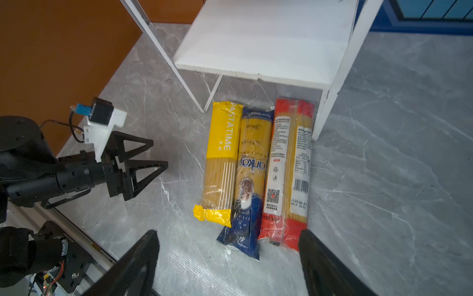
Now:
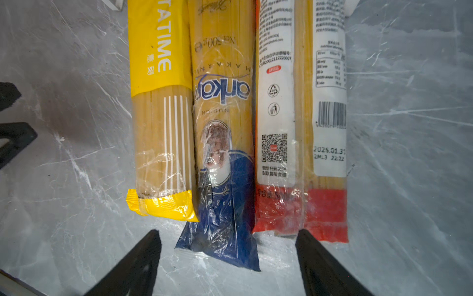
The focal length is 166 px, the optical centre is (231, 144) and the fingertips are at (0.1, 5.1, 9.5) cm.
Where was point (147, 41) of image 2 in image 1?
[220, 134]
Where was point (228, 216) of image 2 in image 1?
[247, 225]
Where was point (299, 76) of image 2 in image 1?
[287, 165]
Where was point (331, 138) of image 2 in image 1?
[300, 196]
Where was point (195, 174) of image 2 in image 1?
[232, 202]
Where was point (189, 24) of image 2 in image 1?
[240, 130]
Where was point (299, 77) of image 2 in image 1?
[288, 166]
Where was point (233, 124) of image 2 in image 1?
[255, 181]
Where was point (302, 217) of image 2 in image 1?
[283, 232]
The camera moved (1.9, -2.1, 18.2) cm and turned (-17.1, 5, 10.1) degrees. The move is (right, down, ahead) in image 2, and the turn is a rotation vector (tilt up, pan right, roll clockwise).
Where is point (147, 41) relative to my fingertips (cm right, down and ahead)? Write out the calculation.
Match in image 1: (220, 134)
Lens distortion: small
With the camera's turn undone = (220, 134) rotated by (17.1, -5, -10.1) degrees = (198, 85)
Parallax in x = 198 - 147 = 51 px
Pixels from centre = 198 - 231 = -33 px
Depth = (focal length · move right - pixels from centre · move ahead) / parallax = (166 · 1.9 - (-33) · 18.2) / 51 = (315.4 - (-600.6)) / 51 = 916 / 51 = 18.0 cm
Right of the camera ≈ -9.1 cm
Down from the camera ≈ -10.4 cm
From the fingertips = (right, down, depth) - fingertips = (-9.1, -10.4, 18.0) - (0.1, 5.1, 9.5) = (-9.2, -15.5, 8.5) cm
Between the fingers? no
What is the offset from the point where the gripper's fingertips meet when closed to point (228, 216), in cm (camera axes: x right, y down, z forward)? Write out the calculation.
Match in image 1: (247, 225)
Lens distortion: small, but non-square pixels can throw off triangulation
Estimated depth ≈ 14.7 cm
Right of the camera ≈ -0.3 cm
Down from the camera ≈ 5.9 cm
From the fingertips = (right, down, depth) - fingertips = (-0.3, 5.9, 14.7) - (0.1, 5.1, 9.5) = (-0.4, 0.8, 5.2) cm
Between the fingers? no
